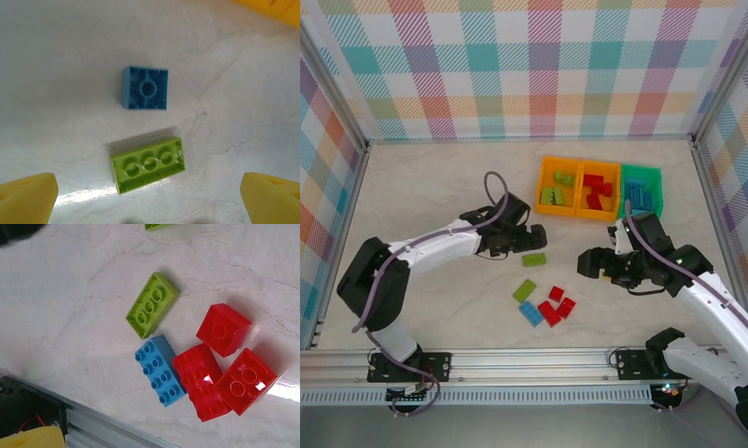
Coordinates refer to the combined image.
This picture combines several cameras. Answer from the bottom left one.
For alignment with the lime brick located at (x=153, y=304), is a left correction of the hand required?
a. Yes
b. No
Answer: a
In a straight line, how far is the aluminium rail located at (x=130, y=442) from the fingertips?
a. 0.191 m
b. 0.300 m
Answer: b
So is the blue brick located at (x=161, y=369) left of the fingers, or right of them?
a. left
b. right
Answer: a
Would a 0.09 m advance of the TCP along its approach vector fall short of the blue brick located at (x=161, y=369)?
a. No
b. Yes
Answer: b
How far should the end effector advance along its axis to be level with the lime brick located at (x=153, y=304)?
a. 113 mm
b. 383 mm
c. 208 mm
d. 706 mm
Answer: c
